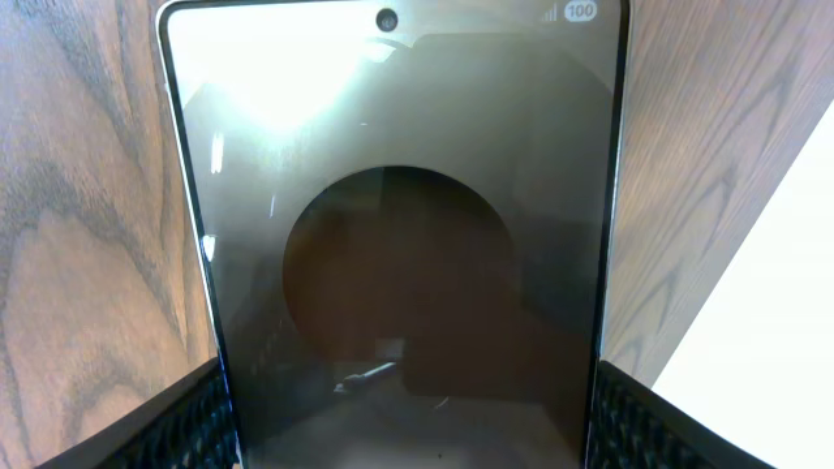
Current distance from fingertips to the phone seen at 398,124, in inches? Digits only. 2.3
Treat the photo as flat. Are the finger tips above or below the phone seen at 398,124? below
